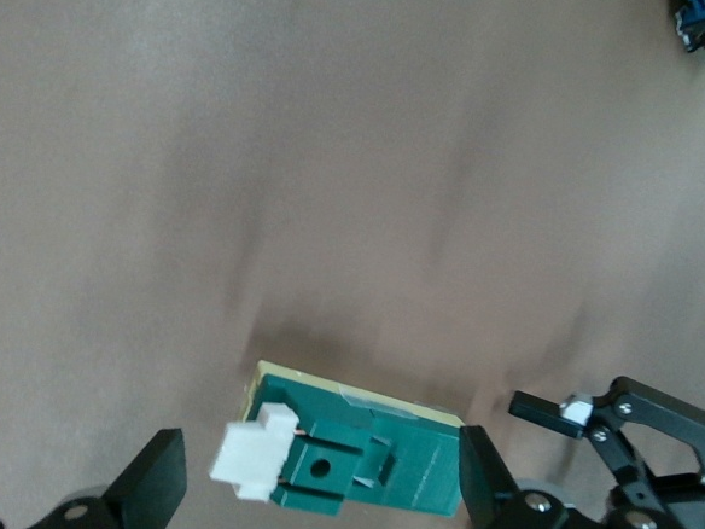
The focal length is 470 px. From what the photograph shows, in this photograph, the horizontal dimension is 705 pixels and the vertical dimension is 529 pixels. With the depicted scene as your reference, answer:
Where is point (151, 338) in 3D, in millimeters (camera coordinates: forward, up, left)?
(210, -33, 90)

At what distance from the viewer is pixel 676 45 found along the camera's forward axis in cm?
26.4

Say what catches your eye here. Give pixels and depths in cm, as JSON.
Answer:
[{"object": "switch", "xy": [370, 454], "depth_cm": 21.7}]

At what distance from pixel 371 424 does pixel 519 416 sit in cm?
10.2

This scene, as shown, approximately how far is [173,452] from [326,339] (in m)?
0.106

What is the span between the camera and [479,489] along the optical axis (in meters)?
0.123

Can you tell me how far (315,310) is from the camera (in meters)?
0.230

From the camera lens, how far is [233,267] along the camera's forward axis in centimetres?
21.4

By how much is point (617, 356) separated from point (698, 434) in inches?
3.16

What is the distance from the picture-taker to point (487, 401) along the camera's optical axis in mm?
271

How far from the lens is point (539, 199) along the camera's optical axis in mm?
256

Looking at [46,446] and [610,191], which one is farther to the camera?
[610,191]

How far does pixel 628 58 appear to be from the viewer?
0.257 meters

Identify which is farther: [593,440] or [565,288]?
[565,288]

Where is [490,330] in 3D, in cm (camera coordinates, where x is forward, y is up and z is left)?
(26.2, -3.7, -7.8)

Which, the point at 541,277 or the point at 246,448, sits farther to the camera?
the point at 541,277

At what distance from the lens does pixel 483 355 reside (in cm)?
26.4

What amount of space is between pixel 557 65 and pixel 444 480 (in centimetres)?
22.2
